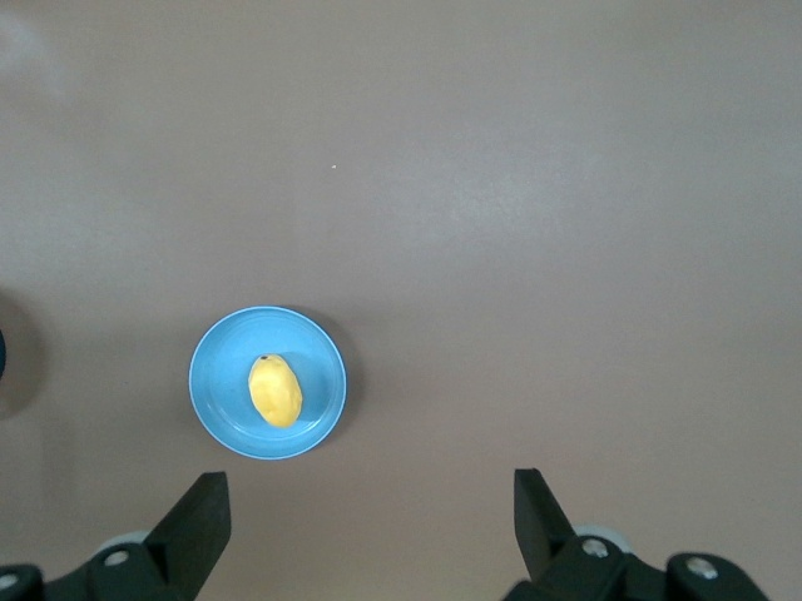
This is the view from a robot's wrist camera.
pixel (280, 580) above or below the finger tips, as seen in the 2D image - below
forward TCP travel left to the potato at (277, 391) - 39.9 centimetres
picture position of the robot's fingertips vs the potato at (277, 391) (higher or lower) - lower
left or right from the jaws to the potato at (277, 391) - left
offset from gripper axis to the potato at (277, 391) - 13.4 centimetres left, 9.1 centimetres down
